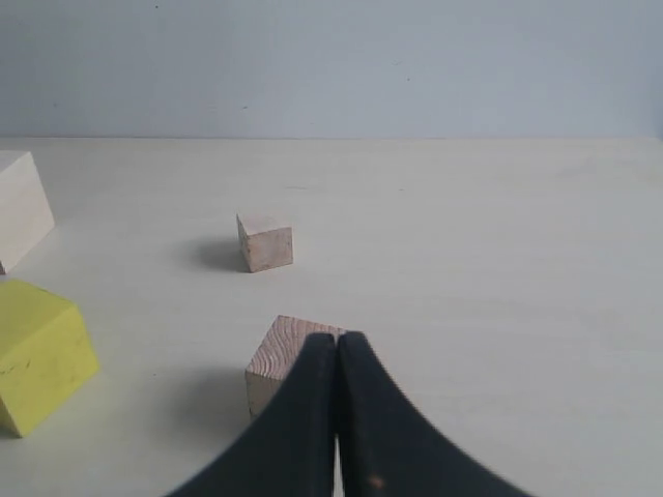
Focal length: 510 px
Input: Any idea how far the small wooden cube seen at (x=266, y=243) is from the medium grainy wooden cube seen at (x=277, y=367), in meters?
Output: 0.16 m
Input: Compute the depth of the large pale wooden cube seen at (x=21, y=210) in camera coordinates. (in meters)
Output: 0.46 m
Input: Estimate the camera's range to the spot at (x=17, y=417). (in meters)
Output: 0.30 m
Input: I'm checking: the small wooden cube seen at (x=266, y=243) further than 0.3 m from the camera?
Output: Yes
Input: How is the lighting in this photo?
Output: The lighting is soft and fairly even, with faint shadows to the left of some blocks.
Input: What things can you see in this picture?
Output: Blocks, a pale tabletop, a wall and dark gripper fingers
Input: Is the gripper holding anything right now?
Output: No, it doesn't appear to be holding anything, though its fingers overlap a wooden block in the view.
